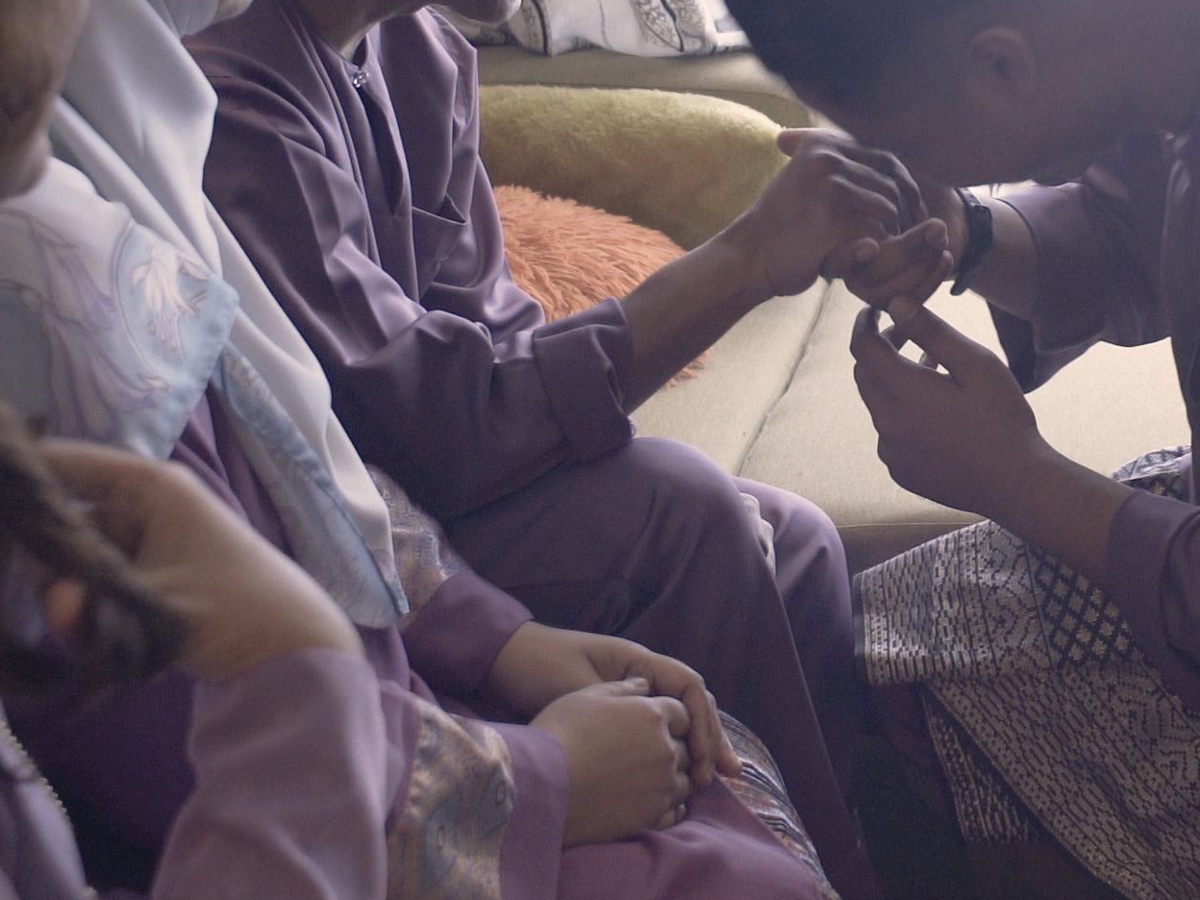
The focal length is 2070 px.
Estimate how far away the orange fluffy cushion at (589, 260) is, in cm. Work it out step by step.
Edges: (494, 193), (684, 253)
Actual size ≈ 22.5 cm
Apparent size = √((684 - 494)² + (253 - 193)²) = 199 px
Depth = focal length · actual size / apparent size = 2070 · 22.5 / 199 = 234.0 cm
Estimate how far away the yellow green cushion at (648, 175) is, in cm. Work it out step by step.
Edges: (479, 90), (772, 178)
Actual size ≈ 37.4 cm
Apparent size = √((772 - 479)² + (178 - 90)²) = 306 px
Depth = focal length · actual size / apparent size = 2070 · 37.4 / 306 = 253.0 cm
